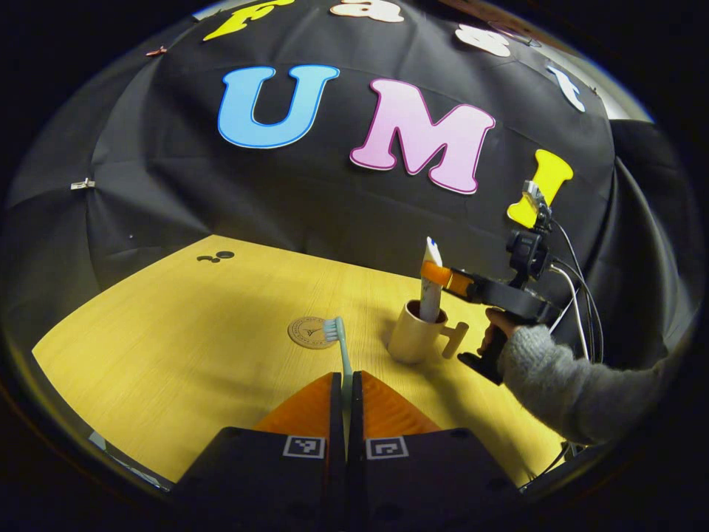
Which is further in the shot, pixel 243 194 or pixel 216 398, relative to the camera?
pixel 243 194

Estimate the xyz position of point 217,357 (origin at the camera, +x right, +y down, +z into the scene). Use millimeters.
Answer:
(-207, 155, 289)

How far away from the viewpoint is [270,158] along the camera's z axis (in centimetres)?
55.1

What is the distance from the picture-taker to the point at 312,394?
107mm

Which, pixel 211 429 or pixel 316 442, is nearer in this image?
pixel 316 442

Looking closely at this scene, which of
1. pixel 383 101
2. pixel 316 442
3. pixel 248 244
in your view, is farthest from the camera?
pixel 248 244

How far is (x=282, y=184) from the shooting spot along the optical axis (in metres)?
0.603

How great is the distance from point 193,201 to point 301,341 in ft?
2.033

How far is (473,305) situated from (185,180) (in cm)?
103.0

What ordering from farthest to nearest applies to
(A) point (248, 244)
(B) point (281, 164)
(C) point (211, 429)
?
1. (A) point (248, 244)
2. (B) point (281, 164)
3. (C) point (211, 429)

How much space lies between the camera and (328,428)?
2.98 inches

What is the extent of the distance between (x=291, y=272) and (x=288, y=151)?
37.1 cm

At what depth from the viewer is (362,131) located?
507mm

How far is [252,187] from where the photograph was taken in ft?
2.006

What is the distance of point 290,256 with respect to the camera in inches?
28.32

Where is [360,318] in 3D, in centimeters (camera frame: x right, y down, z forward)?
(1.4, 12.8, 50.0)

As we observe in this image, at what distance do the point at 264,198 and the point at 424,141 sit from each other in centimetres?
48.2

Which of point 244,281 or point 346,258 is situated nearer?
point 244,281

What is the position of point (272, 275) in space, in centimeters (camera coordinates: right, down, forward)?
(-21.0, 2.8, 57.8)

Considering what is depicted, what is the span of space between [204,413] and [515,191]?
0.893 meters

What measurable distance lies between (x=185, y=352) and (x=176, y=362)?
2.8 cm

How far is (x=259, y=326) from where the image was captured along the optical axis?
0.389 metres

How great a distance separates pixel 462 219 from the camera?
62.8 cm
